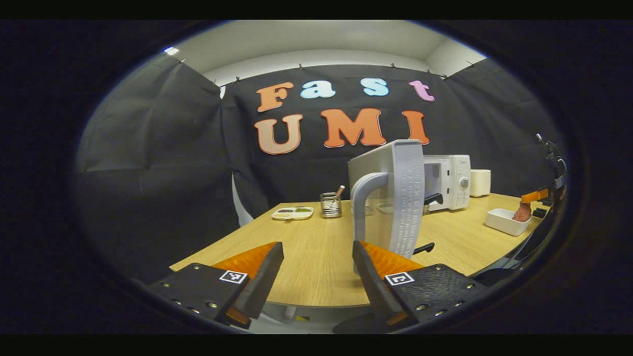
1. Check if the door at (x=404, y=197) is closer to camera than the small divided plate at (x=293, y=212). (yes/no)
yes
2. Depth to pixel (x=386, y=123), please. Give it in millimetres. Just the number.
872
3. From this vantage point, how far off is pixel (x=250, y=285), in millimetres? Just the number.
66
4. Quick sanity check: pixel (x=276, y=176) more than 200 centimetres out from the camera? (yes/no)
no
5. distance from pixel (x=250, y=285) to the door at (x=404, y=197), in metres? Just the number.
0.143
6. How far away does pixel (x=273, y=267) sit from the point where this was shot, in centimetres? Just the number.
10.8
